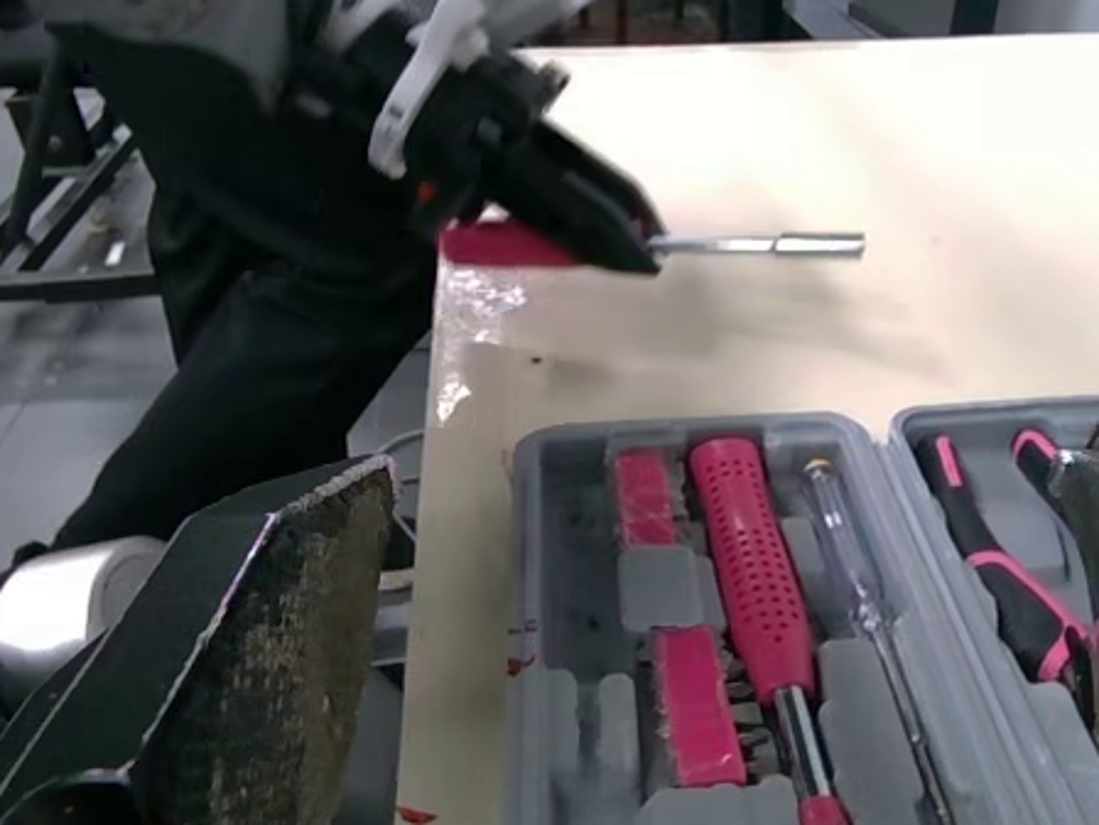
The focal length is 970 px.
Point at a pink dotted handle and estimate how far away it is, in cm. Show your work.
Pixel: (766, 612)
Endpoints: (719, 577), (789, 561)
Size in the image = sqrt((789 - 719)**2 + (577 - 561)**2) = 72 px
Actual size ~ 2.1 cm
Distance from the camera = focal length * actual size / size in the image = 970 * 2.1 / 72 = 28.3 cm
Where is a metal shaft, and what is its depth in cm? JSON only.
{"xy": [847, 561], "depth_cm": 28.4}
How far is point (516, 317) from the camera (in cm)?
40.9
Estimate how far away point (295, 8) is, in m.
0.33
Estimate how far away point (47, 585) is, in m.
0.36
